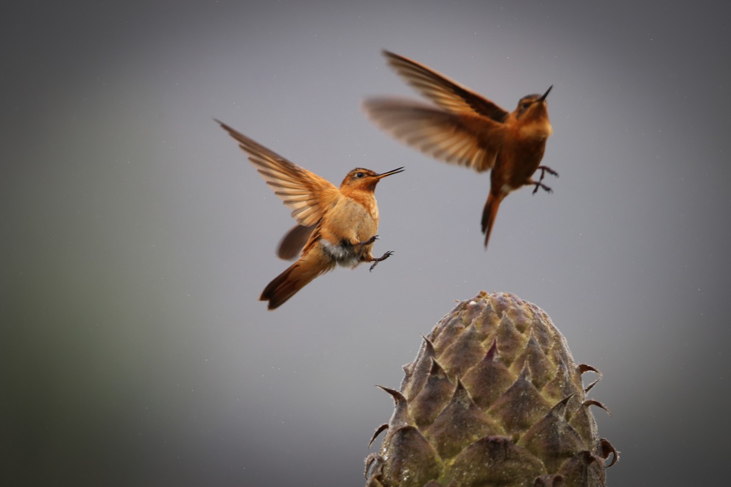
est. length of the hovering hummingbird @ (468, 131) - 0.110 metres
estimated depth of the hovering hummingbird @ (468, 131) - 0.588 metres
